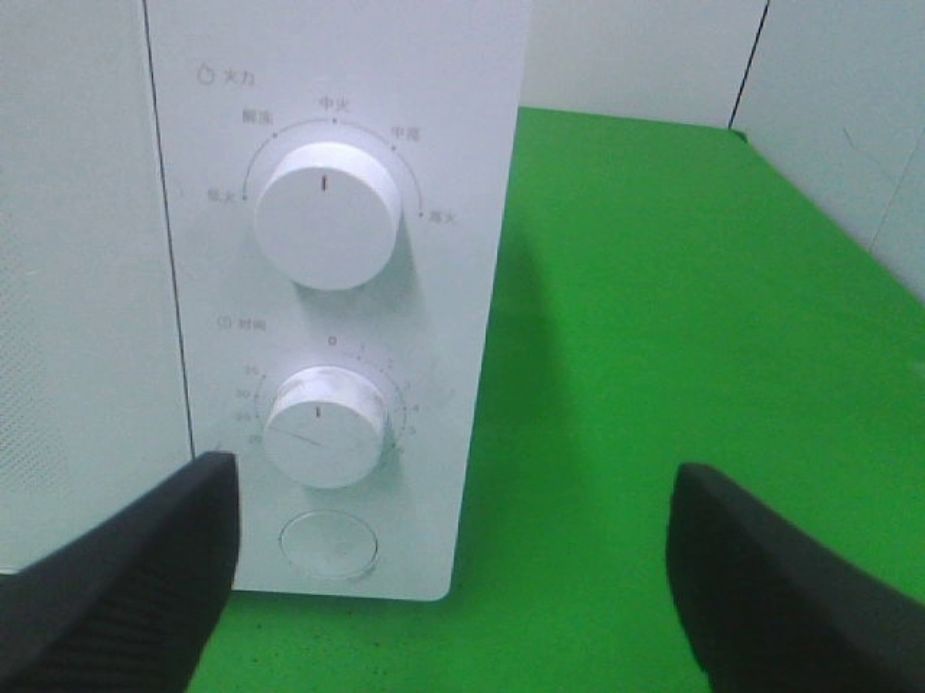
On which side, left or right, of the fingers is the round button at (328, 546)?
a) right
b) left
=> b
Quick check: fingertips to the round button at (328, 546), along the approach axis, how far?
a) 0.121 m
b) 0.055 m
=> a
